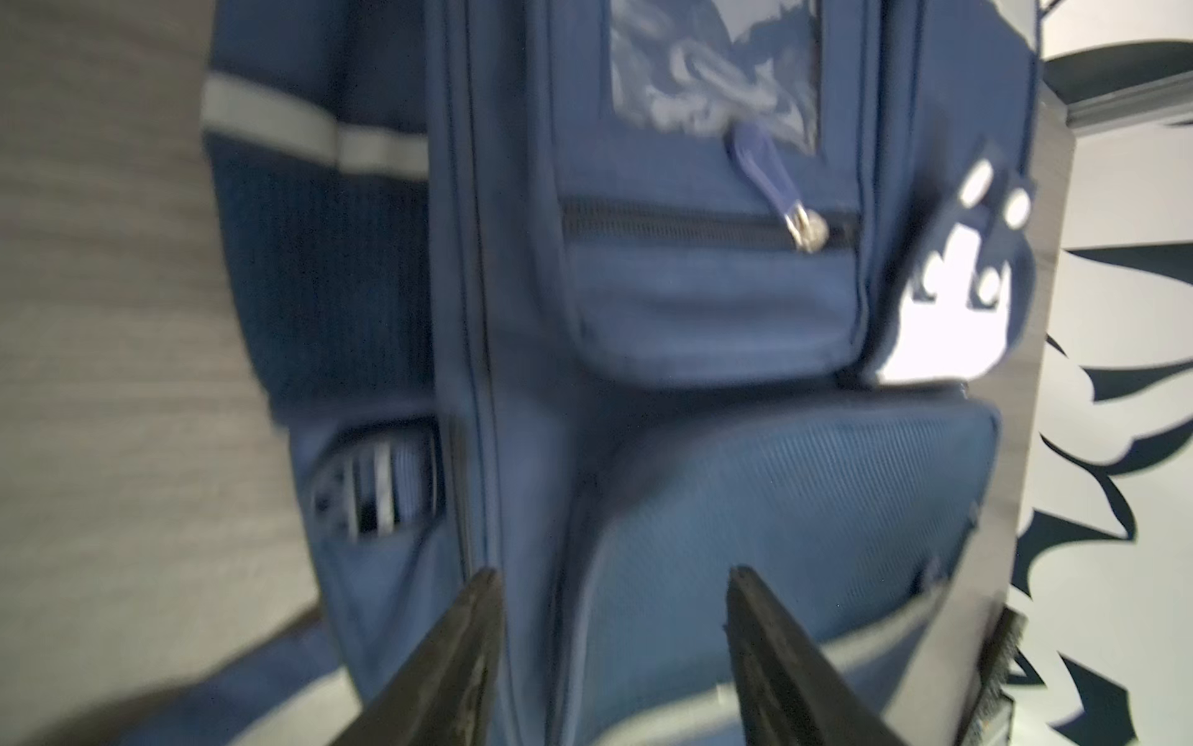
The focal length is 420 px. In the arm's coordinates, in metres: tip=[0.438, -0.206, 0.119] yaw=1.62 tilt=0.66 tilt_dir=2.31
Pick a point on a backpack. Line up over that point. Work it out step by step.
Backpack: pixel (706, 309)
Where the gripper would land: (550, 538)
Error right in the image ≈ 0.035 m
Error up in the image ≈ 0.062 m
Image right, in the arm's axes = (cos(yaw), sin(yaw)) = (cos(1.62), sin(1.62)) = (-0.049, 0.999)
Image up, in the arm's axes = (-sin(yaw), cos(yaw)) = (-0.999, -0.049)
Move = error right × image right + error up × image up = 0.035 × (-0.049, 0.999) + 0.062 × (-0.999, -0.049) = (-0.064, 0.032) m
Goal = tip + move = (0.438, -0.206) + (-0.064, 0.032) = (0.374, -0.174) m
Length of the move = √((-0.064)² + 0.032²) = 0.072 m
Lined up already (within 0.02 m)? 0.072 ≥ 0.02, so no
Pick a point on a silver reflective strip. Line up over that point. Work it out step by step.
Silver reflective strip: pixel (250, 112)
Where the gripper would land: (550, 538)
Error right in the image ≈ -0.068 m
Error up in the image ≈ 0.107 m
Image right, in the arm's axes = (cos(yaw), sin(yaw)) = (cos(1.62), sin(1.62)) = (-0.049, 0.999)
Image up, in the arm's axes = (-sin(yaw), cos(yaw)) = (-0.999, -0.049)
Move = error right × image right + error up × image up = -0.068 × (-0.049, 0.999) + 0.107 × (-0.999, -0.049) = (-0.104, -0.073) m
Goal = tip + move = (0.438, -0.206) + (-0.104, -0.073) = (0.334, -0.279) m
Length of the move = √((-0.104)² + (-0.073)²) = 0.127 m
Lined up already (within 0.02 m)? 0.127 ≥ 0.02, so no
